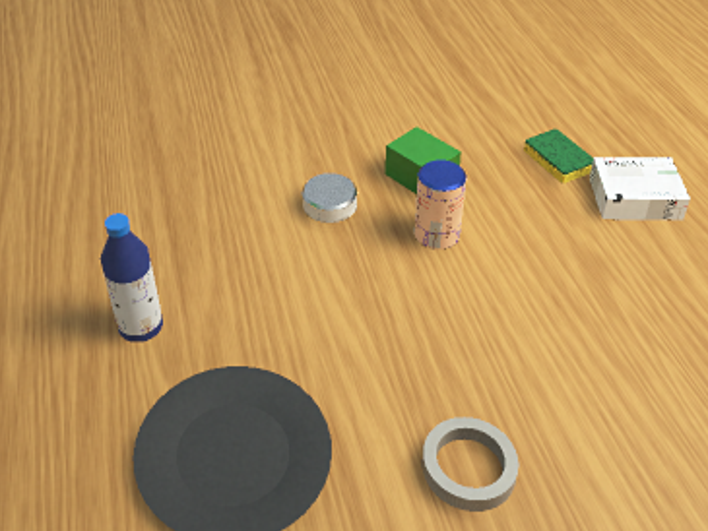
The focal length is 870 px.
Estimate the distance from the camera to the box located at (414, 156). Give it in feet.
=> Approximately 4.5 feet
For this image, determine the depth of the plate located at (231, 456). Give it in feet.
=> Approximately 3.5 feet
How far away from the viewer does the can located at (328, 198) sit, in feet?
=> Approximately 4.4 feet
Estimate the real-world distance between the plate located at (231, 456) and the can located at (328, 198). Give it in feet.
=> Approximately 1.4 feet
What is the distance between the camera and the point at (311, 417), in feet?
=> Approximately 3.6 feet
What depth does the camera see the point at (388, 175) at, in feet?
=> Approximately 4.6 feet
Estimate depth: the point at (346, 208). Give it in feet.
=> Approximately 4.4 feet
